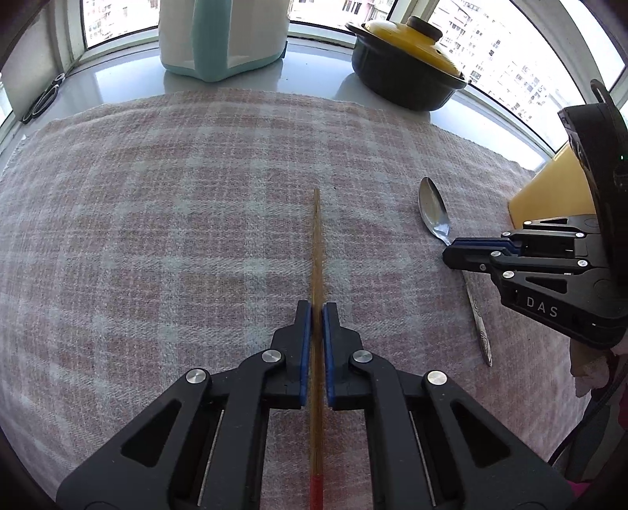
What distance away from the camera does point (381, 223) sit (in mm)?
167

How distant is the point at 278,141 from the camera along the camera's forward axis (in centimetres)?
17.8

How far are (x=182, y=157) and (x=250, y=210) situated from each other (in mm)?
73

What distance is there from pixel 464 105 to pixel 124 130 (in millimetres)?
565

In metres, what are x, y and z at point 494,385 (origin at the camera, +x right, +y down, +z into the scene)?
(0.149, 0.115, 0.134)

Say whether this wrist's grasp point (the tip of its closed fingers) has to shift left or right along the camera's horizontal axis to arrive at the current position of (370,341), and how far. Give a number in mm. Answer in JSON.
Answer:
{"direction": "right", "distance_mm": 33}

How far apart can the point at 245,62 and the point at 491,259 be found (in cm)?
29.1

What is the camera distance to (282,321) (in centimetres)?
12.5

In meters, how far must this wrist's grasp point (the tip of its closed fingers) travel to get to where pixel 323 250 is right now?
0.038

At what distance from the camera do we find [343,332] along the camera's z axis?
96 millimetres

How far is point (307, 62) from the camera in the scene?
267mm

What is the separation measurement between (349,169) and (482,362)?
189 millimetres

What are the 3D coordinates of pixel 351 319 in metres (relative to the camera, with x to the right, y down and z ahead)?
(0.021, 0.042, 0.134)

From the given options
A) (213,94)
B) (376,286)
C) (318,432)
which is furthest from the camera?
(213,94)

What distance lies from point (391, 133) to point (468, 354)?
0.215 m

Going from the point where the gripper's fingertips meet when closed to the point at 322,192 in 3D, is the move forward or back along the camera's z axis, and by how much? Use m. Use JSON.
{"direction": "forward", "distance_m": 0.036}

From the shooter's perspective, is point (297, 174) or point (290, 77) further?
point (290, 77)

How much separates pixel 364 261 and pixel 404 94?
0.769ft

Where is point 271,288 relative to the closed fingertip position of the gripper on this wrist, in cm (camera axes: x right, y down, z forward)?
(-2.3, -1.2, 0.0)

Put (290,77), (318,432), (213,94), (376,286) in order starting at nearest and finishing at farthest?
(318,432) < (376,286) < (213,94) < (290,77)

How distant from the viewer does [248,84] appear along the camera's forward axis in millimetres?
211

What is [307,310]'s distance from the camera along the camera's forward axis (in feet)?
0.360

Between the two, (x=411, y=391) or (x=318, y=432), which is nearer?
(x=411, y=391)

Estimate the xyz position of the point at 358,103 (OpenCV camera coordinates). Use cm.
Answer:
(5.0, -16.4, 23.8)

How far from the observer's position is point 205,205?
141 mm

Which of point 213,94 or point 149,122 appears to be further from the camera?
point 213,94

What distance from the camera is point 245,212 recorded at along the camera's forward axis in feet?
0.479
